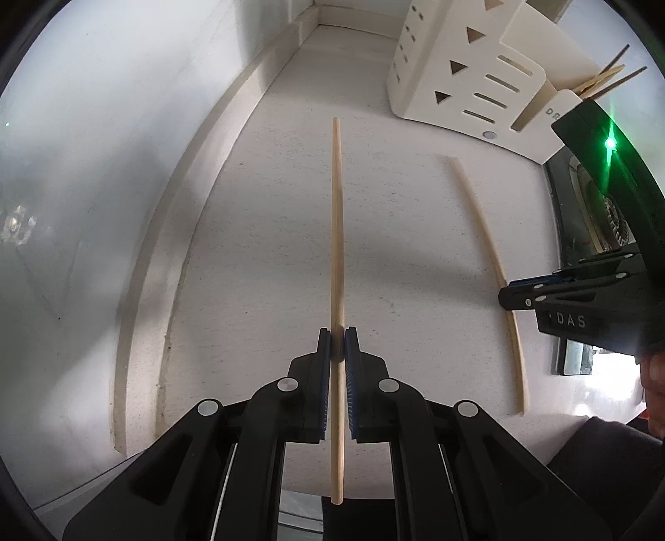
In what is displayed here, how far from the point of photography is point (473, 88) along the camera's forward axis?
152mm

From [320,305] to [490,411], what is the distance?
0.158 metres

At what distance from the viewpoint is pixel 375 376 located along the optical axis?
7.8 centimetres

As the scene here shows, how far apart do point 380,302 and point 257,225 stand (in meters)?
0.098

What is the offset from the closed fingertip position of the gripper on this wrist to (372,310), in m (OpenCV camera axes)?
(0.023, -0.011, 0.033)

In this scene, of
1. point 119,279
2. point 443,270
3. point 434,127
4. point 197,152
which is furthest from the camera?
point 434,127

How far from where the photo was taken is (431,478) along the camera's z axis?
0.123ft

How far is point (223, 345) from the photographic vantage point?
0.148 meters

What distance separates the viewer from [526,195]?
205 millimetres

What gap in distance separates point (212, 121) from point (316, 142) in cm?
8.6

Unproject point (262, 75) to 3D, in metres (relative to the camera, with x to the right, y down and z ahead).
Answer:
(-0.071, -0.188, 0.180)

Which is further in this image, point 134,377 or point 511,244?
point 511,244

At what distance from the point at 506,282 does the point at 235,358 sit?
0.697ft

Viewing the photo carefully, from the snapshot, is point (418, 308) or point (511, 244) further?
point (511, 244)

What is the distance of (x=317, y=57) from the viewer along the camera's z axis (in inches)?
8.93

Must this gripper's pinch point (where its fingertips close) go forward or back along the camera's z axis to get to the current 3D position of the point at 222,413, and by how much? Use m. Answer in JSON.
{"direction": "back", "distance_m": 0.072}

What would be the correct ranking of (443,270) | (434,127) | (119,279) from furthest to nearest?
(434,127)
(443,270)
(119,279)

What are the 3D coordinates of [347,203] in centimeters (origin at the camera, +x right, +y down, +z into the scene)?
(0.7, -5.1, 18.0)

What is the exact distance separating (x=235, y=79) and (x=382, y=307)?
21.9 centimetres

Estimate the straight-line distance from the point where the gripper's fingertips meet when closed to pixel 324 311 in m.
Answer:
0.033

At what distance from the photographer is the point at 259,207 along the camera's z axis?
0.565 feet

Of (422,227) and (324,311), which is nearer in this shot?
(324,311)

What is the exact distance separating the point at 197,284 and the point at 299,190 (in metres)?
0.098

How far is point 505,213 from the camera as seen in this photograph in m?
0.195

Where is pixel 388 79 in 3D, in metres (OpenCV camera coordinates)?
(0.054, -0.204, 0.208)

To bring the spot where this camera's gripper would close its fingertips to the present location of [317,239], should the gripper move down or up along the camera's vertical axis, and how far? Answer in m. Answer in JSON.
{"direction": "up", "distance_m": 0.058}

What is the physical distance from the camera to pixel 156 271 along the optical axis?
0.413 ft
